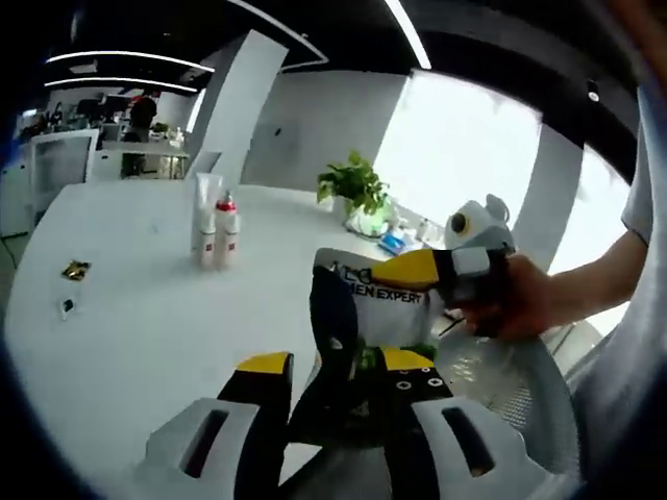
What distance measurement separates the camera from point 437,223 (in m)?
2.262

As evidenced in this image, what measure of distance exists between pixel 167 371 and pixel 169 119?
6.264 m

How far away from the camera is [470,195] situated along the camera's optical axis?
6.676 ft

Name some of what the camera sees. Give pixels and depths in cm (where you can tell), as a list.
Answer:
- dark tube [336, 344]
- white table [125, 313]
- white tube [204, 214]: 35.3 cm

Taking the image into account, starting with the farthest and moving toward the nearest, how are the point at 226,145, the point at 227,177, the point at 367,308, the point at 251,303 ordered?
the point at 227,177 > the point at 226,145 > the point at 251,303 > the point at 367,308

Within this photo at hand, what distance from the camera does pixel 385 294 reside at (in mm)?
150

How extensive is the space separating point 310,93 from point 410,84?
1.504 meters

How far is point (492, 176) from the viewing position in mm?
1868

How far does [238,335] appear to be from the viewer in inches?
11.26

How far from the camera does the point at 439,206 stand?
2237mm

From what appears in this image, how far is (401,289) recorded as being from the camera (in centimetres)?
15.3

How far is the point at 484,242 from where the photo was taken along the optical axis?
7.38 inches

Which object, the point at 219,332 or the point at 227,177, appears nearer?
the point at 219,332

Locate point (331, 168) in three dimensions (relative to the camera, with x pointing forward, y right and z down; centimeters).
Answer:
(115.0, -3.2, -44.3)

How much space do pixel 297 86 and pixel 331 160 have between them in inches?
62.12

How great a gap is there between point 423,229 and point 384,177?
1215 millimetres

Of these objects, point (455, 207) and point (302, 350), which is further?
point (455, 207)

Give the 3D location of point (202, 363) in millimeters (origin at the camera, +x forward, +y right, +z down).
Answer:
(217, -173, 145)
